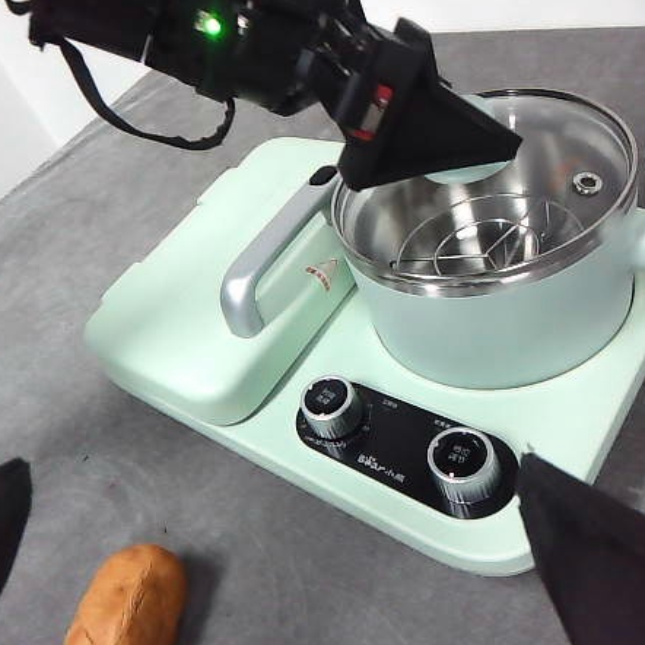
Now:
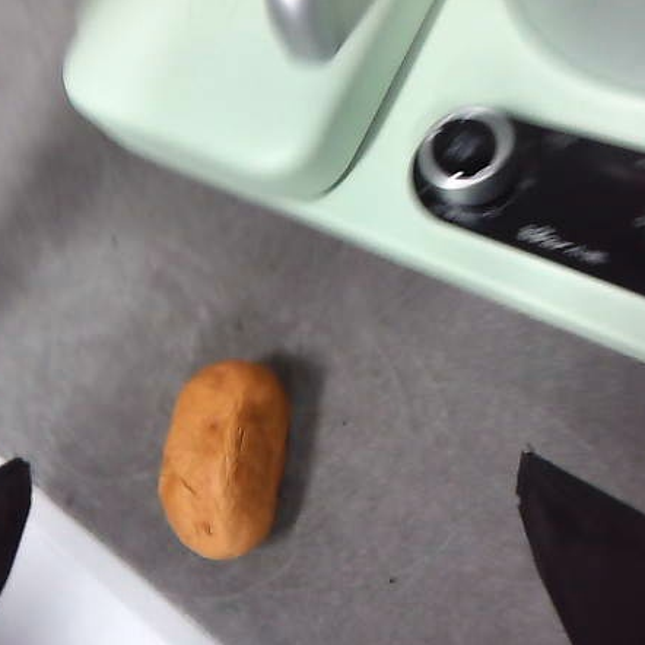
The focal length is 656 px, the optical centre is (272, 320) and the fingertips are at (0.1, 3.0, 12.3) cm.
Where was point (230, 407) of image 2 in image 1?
[138, 574]
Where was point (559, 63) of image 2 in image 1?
[391, 359]
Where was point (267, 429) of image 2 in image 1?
[164, 603]
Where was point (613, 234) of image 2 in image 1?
[411, 463]
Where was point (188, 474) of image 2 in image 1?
[92, 627]
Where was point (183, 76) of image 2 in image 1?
[163, 336]
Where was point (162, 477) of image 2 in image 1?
[70, 631]
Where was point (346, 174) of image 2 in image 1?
[255, 412]
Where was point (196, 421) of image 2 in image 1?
[109, 584]
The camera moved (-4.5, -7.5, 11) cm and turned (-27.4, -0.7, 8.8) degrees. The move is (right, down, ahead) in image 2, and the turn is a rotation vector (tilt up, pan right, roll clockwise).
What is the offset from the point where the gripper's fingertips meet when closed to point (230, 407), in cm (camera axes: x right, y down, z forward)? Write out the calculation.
In image 1: (138, 574)
Lens distortion: small
With the camera's turn undone = (138, 574) rotated by (27.4, 0.7, -8.8) degrees = (169, 265)
Shift in y = 265 - 407 = -142 px
Pixels from centre = 265 - 320 = -55 px
Depth = (focal length * move down - pixels from centre * move ahead) / shift = (656 * (-7.5) - (-55) * 11) / (-142) = (-4920 - (-605)) / (-142) = -4315 / (-142) = 30.4 cm
Right of the camera = (x - centre x) * depth / focal length = (230 - 272) * 30.4 / 656 = -1.9 cm
Down from the camera = (y - centre y) * depth / focal length = (407 - 320) * 30.4 / 656 = 4.0 cm
From the fingertips = (right, down, depth) - fingertips = (-1.9, 4.0, 30.4) - (0.1, 3.0, 12.3) = (-2.0, 1.0, 18.1) cm
Between the fingers? no
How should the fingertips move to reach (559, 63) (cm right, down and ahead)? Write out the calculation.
In image 1: (391, 359)
Lens distortion: small
With the camera's turn undone = (391, 359) rotated by (27.4, 0.7, -8.8) degrees = (391, 6)
Shift in x = 391 - 559 = -168 px
Pixels from centre = 391 - 272 = 119 px
Depth = (focal length * move right - pixels from centre * move ahead) / shift = (656 * (-4.5) - 119 * 11) / (-168) = (-2952 - 1309) / (-168) = -4261 / (-168) = 25.4 cm
Right of the camera = (x - centre x) * depth / focal length = (559 - 272) * 25.4 / 656 = 11.1 cm
Down from the camera = (y - centre y) * depth / focal length = (63 - 320) * 25.4 / 656 = -10.0 cm
From the fingertips = (right, down, depth) - fingertips = (11.1, -10.0, 25.4) - (0.1, 3.0, 12.3) = (11.0, -13.0, 13.1) cm
Between the fingers? no
